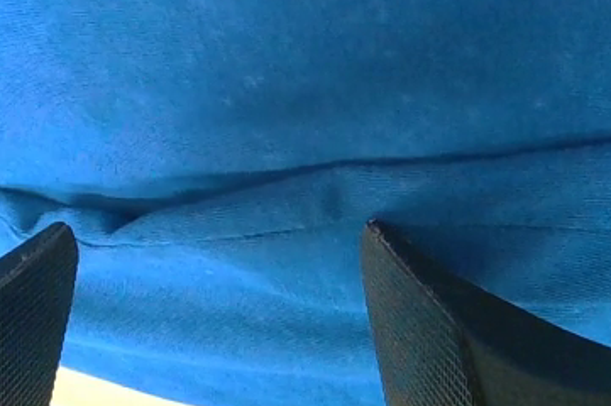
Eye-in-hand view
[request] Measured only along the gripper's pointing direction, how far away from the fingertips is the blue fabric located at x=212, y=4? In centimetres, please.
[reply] 2.5
